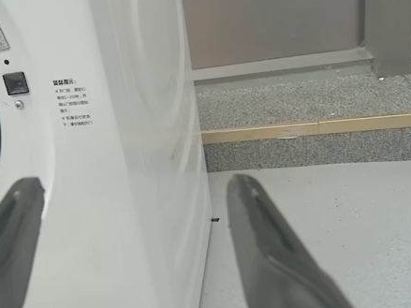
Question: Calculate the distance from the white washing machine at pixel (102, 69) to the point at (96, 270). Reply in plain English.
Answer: Straight-line distance, the white washing machine at pixel (102, 69) to the point at (96, 270): 23.6 centimeters.

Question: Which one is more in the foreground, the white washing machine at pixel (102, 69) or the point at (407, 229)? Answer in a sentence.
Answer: For the white washing machine at pixel (102, 69) versus the point at (407, 229), closer to the camera is the white washing machine at pixel (102, 69).

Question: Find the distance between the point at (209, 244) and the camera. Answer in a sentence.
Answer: Measured from the camera, the point at (209, 244) is 92.3 centimeters away.

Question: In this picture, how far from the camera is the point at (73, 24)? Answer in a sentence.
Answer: The camera is separated from the point at (73, 24) by 37.8 centimeters.

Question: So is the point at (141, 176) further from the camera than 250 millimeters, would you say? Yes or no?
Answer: yes

